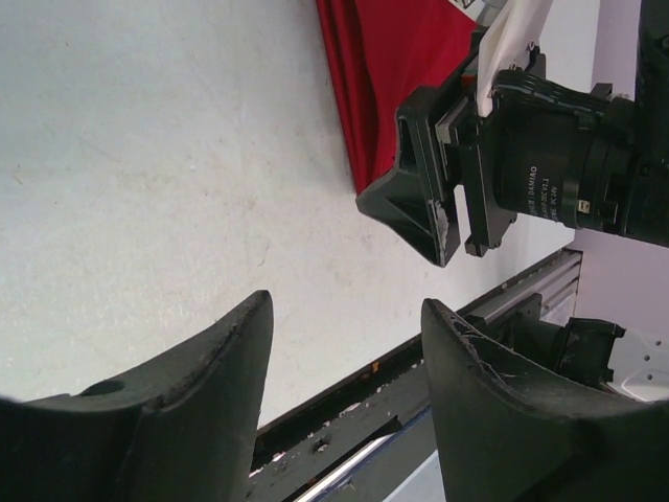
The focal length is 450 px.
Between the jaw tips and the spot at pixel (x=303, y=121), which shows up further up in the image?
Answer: The spot at pixel (x=303, y=121) is further up in the image.
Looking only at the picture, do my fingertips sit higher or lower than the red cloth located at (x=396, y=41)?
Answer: The fingertips are lower in the picture.
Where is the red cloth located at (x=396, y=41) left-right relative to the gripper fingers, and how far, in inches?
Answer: About 1.4 in right.
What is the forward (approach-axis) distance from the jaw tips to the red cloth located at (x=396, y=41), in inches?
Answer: Roughly 9.7 in.
